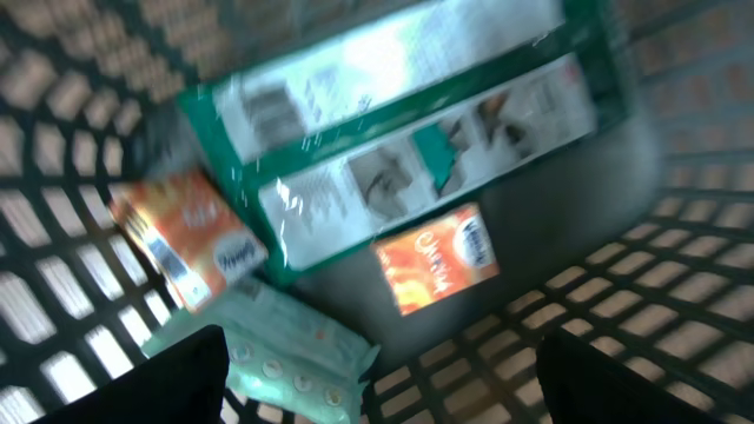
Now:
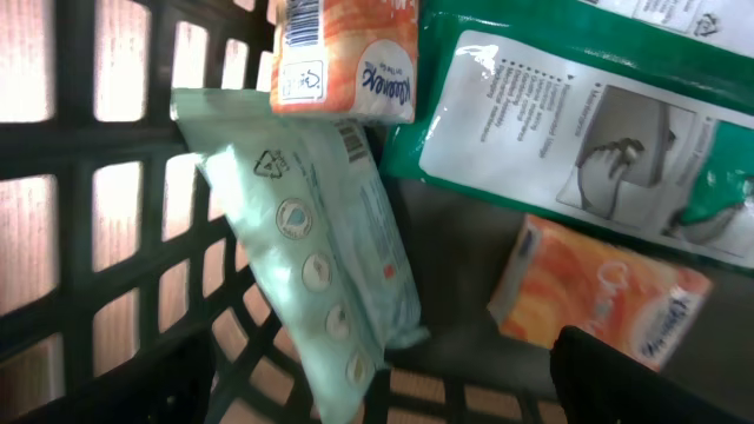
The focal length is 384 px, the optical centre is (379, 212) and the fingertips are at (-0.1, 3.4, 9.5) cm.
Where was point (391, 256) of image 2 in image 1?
[316, 325]
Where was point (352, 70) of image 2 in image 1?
[213, 268]
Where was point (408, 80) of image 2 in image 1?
[247, 242]
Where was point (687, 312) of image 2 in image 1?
[477, 227]
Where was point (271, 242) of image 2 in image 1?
[238, 373]
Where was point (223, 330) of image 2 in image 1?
out of view
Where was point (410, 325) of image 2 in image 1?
[363, 351]
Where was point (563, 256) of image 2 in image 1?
[395, 253]
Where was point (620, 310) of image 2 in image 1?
[444, 254]
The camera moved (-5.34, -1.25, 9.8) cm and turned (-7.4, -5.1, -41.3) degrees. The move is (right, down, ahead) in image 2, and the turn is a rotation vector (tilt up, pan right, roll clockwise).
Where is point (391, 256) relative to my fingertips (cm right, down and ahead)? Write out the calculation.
Same point in image 1: (316, 325)
Lens distortion: small
With the camera's turn undone = (316, 325) rotated by (7.4, 5.1, 41.3) degrees = (309, 221)
Parallax in x = 309 - 391 = -82 px
Pixels from centre = 309 - 379 = -70 px
Depth = (focal length · move right - pixels from centre · move ahead) / parallax = (384 · (-5.34) - (-70) · 9.8) / (-82) = (-2050.56 - (-686)) / (-82) = -1364.56 / (-82) = 16.6 cm
Right of the camera = (x - centre x) · depth / focal length = (391 - 379) · 16.6 / 384 = 0.5 cm
Down from the camera = (y - centre y) · depth / focal length = (256 - 212) · 16.6 / 384 = 1.9 cm
Offset = (right, down, depth) - fingertips = (0.5, 1.9, 16.6) - (-0.1, 3.4, 9.5) = (0.6, -1.5, 7.1) cm
Between the fingers? no
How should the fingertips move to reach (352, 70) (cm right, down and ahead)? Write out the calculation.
Same point in image 1: (213, 268)
Lens distortion: small
With the camera's turn undone = (213, 268) rotated by (7.4, 5.1, 41.3) degrees = (269, 113)
Parallax in x = 269 - 352 = -83 px
Pixels from centre = 269 - 379 = -110 px
Depth = (focal length · move right - pixels from centre · move ahead) / parallax = (384 · (-5.34) - (-110) · 9.8) / (-83) = (-2050.56 - (-1078)) / (-83) = -972.56 / (-83) = 11.7 cm
Right of the camera = (x - centre x) · depth / focal length = (352 - 379) · 11.7 / 384 = -0.8 cm
Down from the camera = (y - centre y) · depth / focal length = (70 - 212) · 11.7 / 384 = -4.3 cm
Offset = (right, down, depth) - fingertips = (-0.8, -4.3, 11.7) - (-0.1, 3.4, 9.5) = (-0.7, -7.7, 2.2) cm
Between the fingers? no
